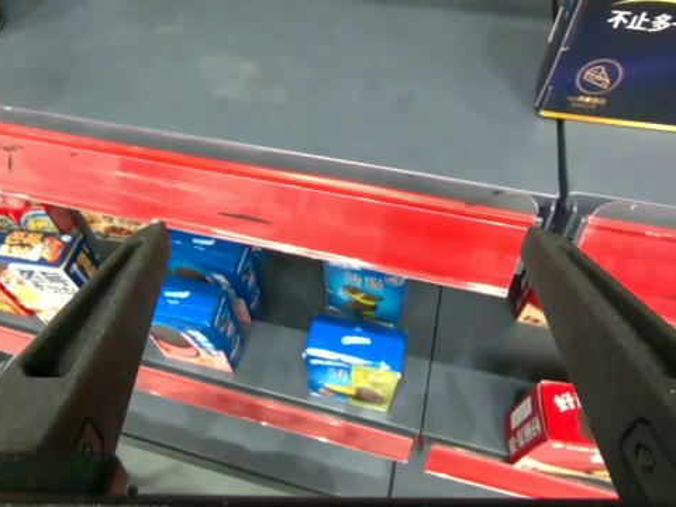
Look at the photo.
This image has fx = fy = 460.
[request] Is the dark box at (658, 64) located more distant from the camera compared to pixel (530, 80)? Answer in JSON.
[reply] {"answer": false}
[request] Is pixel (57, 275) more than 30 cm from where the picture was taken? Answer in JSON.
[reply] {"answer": true}
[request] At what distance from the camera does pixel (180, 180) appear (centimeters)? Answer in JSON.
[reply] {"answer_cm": 22.7}
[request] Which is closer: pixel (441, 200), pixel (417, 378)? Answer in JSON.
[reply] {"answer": "pixel (441, 200)"}
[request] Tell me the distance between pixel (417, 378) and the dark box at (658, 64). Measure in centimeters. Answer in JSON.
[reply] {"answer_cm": 46.8}
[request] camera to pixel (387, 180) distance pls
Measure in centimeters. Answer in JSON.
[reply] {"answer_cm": 21.1}
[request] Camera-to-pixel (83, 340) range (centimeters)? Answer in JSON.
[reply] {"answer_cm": 8.2}
